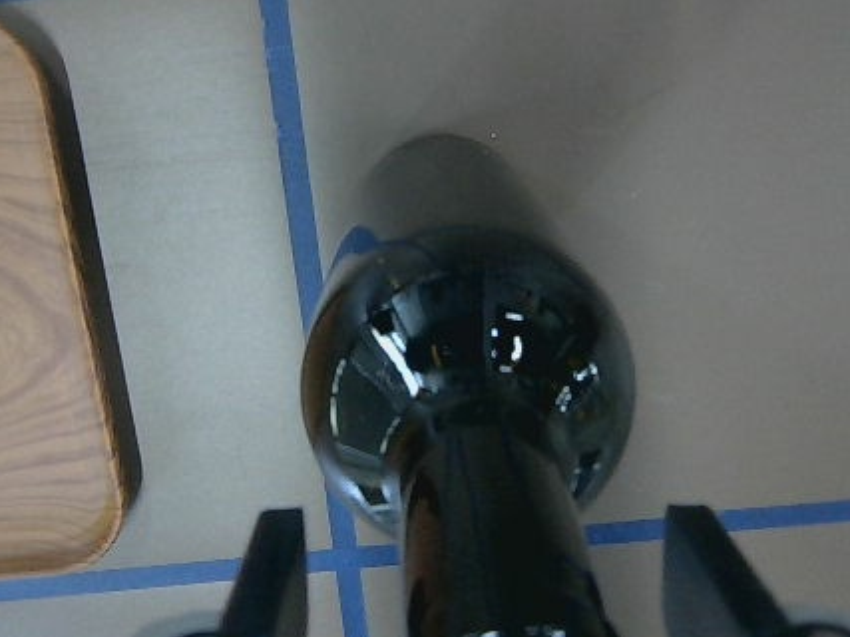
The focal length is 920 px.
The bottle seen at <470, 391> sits 3 cm from the gripper's fingertips.
